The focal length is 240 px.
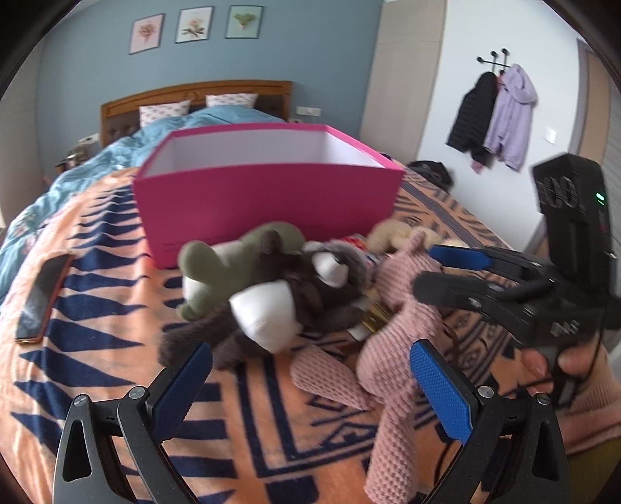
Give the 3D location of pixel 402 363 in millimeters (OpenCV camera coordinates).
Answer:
(56, 56, 136)

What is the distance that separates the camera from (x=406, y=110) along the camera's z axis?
1.621 m

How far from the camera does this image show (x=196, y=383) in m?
0.084

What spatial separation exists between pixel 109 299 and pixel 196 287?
0.121 meters

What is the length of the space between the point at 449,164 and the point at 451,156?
0.219ft

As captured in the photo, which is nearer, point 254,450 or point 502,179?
point 254,450

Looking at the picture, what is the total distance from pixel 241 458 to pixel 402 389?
11.4 cm

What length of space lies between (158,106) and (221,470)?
7.281 ft

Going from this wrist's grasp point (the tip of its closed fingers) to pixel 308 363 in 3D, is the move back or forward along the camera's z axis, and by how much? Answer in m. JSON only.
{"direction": "forward", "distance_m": 0.031}

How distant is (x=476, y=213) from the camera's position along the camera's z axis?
4.398 ft

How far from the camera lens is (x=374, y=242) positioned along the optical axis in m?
0.247

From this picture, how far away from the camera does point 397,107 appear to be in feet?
5.547

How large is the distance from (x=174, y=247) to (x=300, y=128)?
0.319 meters

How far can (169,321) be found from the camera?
18.1 centimetres

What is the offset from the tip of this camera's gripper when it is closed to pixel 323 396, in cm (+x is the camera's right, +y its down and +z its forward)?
(0.8, 5.4, 2.7)

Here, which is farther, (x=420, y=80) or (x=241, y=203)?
(x=420, y=80)

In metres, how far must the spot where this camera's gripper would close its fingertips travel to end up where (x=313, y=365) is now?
0.042

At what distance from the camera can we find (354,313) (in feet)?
0.520

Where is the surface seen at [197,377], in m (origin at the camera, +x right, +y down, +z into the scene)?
(-0.048, 0.043, 0.086)

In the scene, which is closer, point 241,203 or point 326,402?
point 326,402

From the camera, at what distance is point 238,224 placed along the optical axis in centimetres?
21.9

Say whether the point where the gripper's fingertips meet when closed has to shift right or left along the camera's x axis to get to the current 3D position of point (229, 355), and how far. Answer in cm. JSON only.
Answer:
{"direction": "left", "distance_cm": 5.6}

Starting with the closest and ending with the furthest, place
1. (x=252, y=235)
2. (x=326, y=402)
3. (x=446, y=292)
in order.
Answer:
(x=446, y=292)
(x=326, y=402)
(x=252, y=235)

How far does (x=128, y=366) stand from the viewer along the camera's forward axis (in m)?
0.142

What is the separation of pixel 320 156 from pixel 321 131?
4.9cm

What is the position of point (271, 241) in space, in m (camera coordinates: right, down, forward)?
(-0.029, -0.023, 0.167)

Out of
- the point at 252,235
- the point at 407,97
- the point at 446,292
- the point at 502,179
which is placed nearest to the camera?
the point at 446,292
